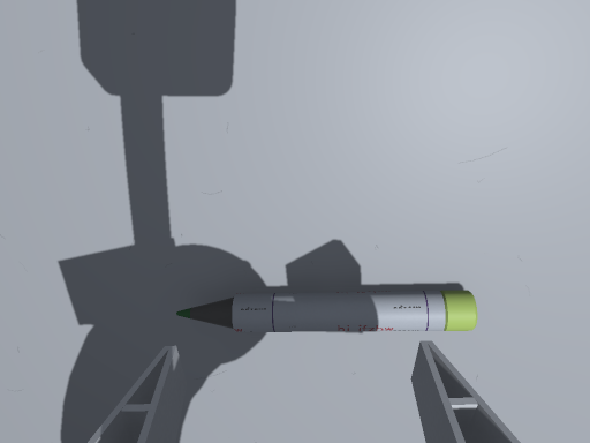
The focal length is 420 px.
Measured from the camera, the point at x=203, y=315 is 0.174m away.
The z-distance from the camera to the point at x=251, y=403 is 0.204m.
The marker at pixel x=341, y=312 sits 0.165m from the camera.
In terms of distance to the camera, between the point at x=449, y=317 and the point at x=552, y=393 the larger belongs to the point at x=552, y=393.
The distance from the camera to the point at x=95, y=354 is 0.201m.
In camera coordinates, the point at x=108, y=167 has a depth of 0.167m.
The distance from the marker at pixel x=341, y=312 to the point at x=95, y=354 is 0.124m.
